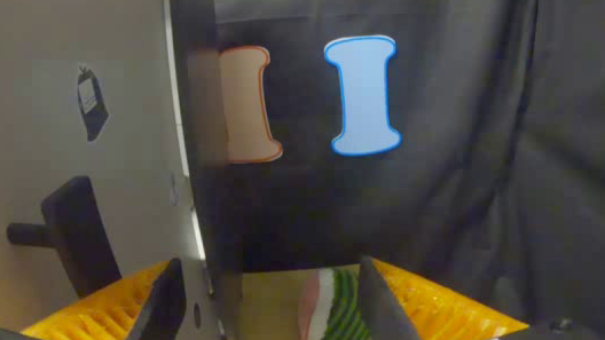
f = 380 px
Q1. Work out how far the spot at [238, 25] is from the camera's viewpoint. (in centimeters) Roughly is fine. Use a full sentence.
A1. The distance from the camera to the spot at [238, 25] is 80 centimeters.

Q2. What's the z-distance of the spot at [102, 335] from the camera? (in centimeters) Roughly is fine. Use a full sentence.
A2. The spot at [102, 335] appears at a camera distance of 9 centimeters.

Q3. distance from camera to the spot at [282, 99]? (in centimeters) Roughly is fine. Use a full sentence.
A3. The camera is separated from the spot at [282, 99] by 87 centimeters.

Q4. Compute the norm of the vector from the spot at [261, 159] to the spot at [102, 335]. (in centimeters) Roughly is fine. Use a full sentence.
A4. The estimated distance from the spot at [102, 335] to the spot at [261, 159] is 85 centimeters.

